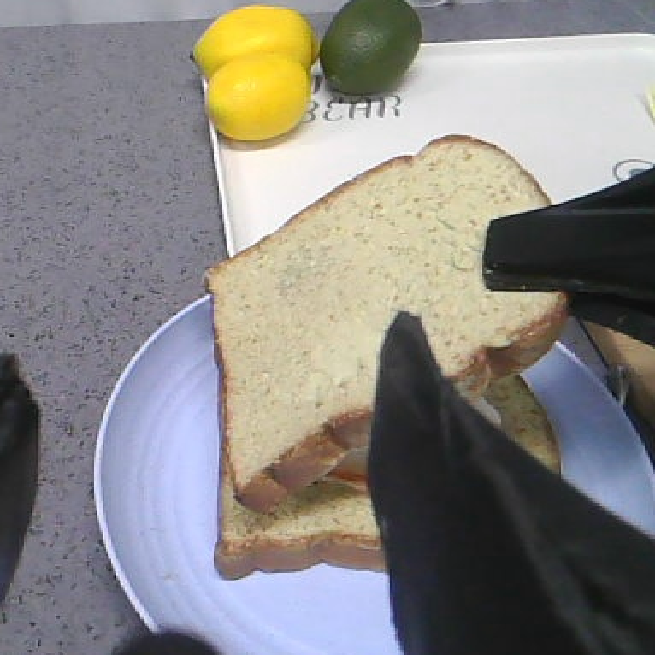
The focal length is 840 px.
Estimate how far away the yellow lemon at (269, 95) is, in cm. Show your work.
Actual size ≈ 6.7 cm
Edges: (207, 95), (308, 95)
Apparent size = 308 - 207 = 101 px
Distance from the camera = focal length · actual size / apparent size = 840 · 6.7 / 101 = 55.7 cm
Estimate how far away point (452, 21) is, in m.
0.720
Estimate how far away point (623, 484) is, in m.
0.342
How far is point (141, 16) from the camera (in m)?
0.724
